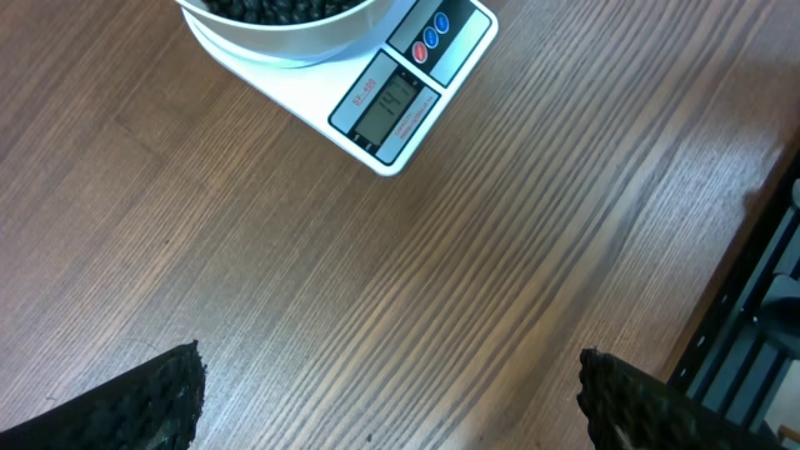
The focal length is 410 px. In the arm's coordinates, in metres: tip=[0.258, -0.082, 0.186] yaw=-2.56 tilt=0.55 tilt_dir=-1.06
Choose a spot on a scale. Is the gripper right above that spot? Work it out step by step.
Scale: at (370, 94)
Spot straight below the gripper: (387, 299)
Gap right in the image: about -0.014 m
Gap up in the image: about 0.144 m
Image right, in the arm's axes = (cos(yaw), sin(yaw)) = (cos(-2.56), sin(-2.56)) = (-0.836, -0.549)
Image up, in the arm's axes = (-sin(yaw), cos(yaw)) = (0.549, -0.836)
Move = gap right * image right + gap up * image up = -0.014 * (-0.836, -0.549) + 0.144 * (0.549, -0.836) = (0.091, -0.113) m
New position = tip + move = (0.258, -0.082) + (0.091, -0.113) = (0.349, -0.195) m
Length of the move = sqrt(0.091^2 + (-0.113)^2) = 0.145 m
Lined up (within 0.02 m)? 0.145 >= 0.02, so no
